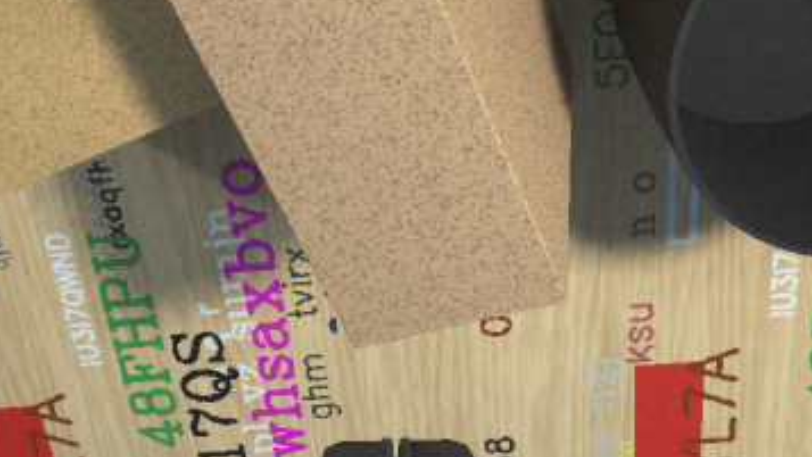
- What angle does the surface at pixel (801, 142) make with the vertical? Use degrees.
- approximately 3°
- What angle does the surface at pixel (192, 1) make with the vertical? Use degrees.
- approximately 80°
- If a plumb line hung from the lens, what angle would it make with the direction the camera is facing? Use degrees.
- approximately 29°
